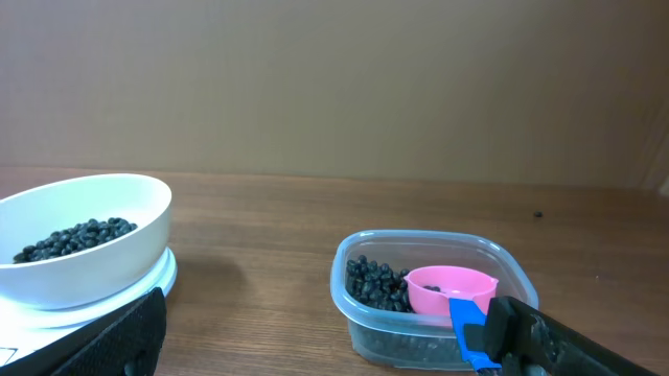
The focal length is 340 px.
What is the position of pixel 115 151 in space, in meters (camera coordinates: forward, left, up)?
(0.652, 0.417, 0.068)

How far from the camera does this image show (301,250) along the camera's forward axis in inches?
17.05

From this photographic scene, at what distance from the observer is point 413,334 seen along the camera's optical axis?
0.237 m

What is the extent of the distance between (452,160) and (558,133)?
183 mm

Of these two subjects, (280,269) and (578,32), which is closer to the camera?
(280,269)

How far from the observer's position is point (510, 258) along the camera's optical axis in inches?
11.82

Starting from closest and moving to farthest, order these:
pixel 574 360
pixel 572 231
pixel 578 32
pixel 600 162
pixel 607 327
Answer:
1. pixel 574 360
2. pixel 607 327
3. pixel 572 231
4. pixel 578 32
5. pixel 600 162

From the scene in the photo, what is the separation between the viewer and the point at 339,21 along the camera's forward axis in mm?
531

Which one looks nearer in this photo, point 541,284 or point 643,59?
point 541,284

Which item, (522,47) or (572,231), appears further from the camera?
(522,47)

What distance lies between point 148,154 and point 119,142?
58 mm

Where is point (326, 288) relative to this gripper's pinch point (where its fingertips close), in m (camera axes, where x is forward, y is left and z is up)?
(0.275, 0.005, -0.076)

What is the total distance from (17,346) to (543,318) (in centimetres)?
37.2

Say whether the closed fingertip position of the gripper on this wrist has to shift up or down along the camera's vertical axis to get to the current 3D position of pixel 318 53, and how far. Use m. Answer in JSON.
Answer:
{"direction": "up", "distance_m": 0.253}

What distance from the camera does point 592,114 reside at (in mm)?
565

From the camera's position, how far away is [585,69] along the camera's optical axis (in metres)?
0.536

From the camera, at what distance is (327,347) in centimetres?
30.2

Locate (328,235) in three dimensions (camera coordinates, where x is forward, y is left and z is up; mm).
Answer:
(464, 3, -66)

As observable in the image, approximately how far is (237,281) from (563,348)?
353 millimetres

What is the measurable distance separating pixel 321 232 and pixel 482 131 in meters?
0.342

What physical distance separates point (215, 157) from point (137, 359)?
594 millimetres

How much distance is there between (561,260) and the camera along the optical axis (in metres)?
0.419

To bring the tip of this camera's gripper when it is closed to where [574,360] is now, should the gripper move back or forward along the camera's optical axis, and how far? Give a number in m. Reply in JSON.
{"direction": "back", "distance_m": 0.030}

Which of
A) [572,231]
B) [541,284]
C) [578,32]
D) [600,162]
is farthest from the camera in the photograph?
[600,162]

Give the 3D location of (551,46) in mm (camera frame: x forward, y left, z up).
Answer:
(525, -345, 221)

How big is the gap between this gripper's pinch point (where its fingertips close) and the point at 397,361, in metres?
0.214

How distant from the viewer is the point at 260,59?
0.562 metres
